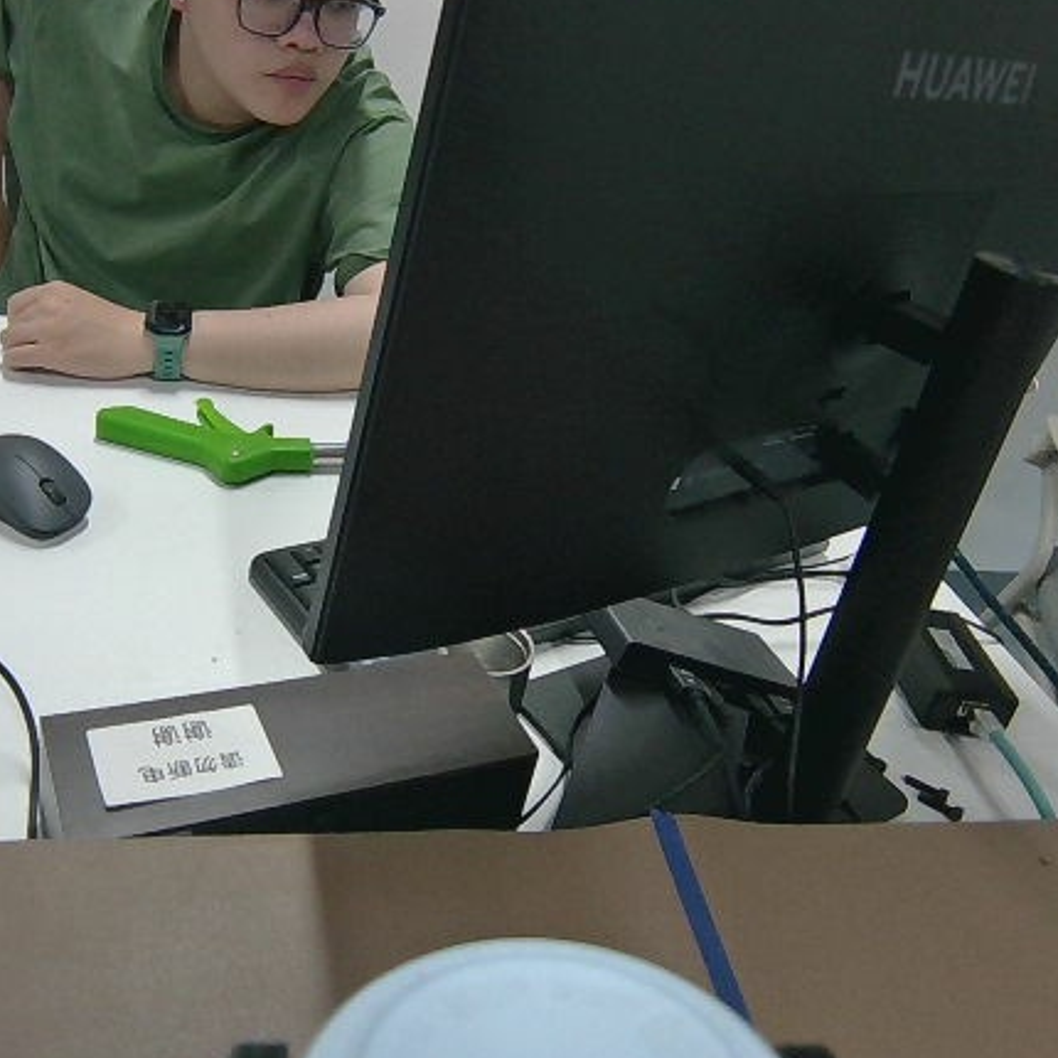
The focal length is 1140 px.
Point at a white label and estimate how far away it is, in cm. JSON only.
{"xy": [195, 754], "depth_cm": 52.3}
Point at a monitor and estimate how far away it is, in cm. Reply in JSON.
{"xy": [768, 188], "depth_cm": 45.5}
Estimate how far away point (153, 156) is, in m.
1.047
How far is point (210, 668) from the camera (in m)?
0.676
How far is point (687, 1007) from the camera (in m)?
0.203
